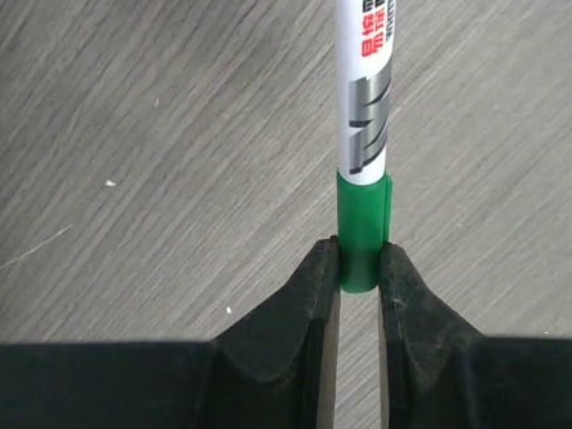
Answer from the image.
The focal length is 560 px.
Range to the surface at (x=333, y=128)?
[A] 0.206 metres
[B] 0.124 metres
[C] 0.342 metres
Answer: A
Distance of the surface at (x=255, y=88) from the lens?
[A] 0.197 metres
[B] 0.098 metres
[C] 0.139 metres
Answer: A
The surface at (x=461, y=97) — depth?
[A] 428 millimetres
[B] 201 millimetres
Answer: B
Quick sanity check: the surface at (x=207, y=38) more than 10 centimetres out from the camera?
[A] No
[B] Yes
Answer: B
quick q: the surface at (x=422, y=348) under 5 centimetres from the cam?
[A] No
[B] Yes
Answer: A
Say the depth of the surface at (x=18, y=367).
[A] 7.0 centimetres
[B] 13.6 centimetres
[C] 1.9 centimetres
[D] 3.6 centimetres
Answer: D
